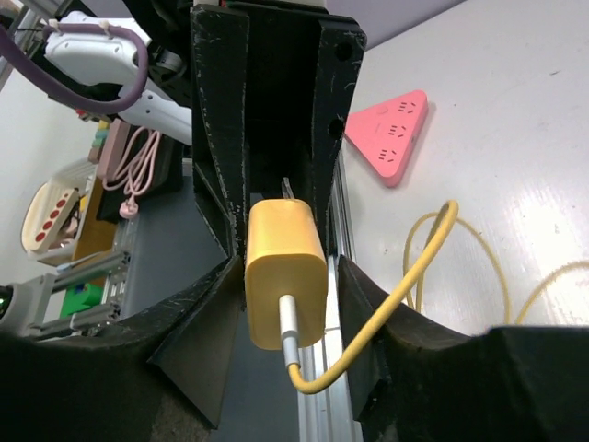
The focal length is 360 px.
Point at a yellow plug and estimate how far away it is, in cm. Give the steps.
Pixel: (285, 260)
Opposite edges: (245, 274), (327, 274)
Size in the image = 327 - 245 = 82 px
Physical size ~ 2.7 cm
Depth = focal length * physical size / size in the image = 360 * 2.7 / 82 = 11.9 cm
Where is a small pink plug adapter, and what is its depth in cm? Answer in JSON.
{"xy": [383, 131], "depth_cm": 53.4}
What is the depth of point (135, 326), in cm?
7.8
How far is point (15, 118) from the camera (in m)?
1.759
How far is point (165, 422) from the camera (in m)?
0.071
